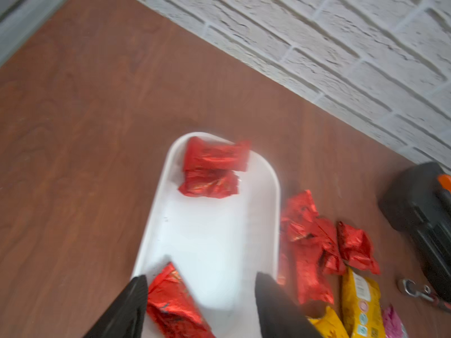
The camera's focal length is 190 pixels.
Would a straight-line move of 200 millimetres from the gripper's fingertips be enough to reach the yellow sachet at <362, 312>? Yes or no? No
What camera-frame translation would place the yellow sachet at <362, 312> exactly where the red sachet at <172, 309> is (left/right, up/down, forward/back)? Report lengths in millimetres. Left: 280 millimetres; up: 51 millimetres; back: 65 millimetres
